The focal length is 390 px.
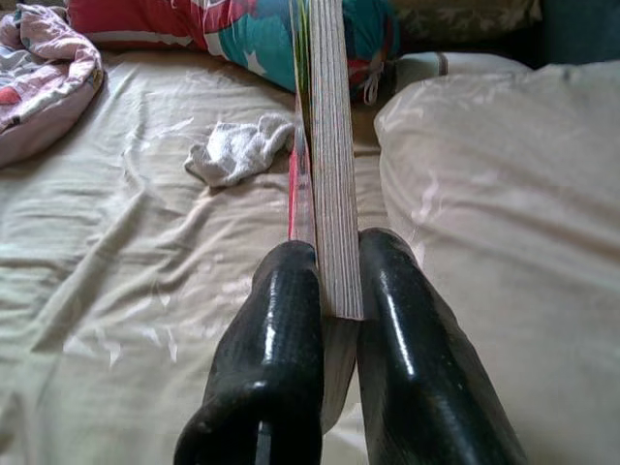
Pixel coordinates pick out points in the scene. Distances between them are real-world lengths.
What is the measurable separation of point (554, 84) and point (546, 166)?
176 millimetres

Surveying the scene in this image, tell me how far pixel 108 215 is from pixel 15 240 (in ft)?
0.367

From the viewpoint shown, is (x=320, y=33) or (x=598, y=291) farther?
(x=598, y=291)

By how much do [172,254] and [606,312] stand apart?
1.386 ft

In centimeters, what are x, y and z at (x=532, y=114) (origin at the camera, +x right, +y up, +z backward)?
(25.4, 13.0, -43.3)

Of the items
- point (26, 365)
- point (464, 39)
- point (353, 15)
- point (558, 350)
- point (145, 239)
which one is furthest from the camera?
point (464, 39)

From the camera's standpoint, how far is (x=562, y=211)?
318 millimetres

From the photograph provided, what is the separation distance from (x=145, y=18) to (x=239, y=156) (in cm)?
51.7

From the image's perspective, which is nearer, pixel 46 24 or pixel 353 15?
pixel 353 15

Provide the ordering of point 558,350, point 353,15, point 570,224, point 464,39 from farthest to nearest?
point 464,39, point 353,15, point 570,224, point 558,350

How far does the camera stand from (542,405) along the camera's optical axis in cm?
22.4

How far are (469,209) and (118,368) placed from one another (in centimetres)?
35.5

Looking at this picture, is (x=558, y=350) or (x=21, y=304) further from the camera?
(x=21, y=304)

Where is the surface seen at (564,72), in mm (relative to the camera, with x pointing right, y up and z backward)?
(328, 201, -489)

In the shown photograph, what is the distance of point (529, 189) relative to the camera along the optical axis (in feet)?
1.130

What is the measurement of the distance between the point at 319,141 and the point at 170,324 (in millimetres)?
357

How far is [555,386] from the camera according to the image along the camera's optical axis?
0.228 meters

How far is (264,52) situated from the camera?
677 mm

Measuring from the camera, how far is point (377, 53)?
61.7cm

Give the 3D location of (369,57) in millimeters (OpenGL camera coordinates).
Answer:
(98, 273, -612)

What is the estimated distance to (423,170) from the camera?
1.346 ft

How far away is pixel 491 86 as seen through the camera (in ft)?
1.621

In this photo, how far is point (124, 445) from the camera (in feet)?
1.030
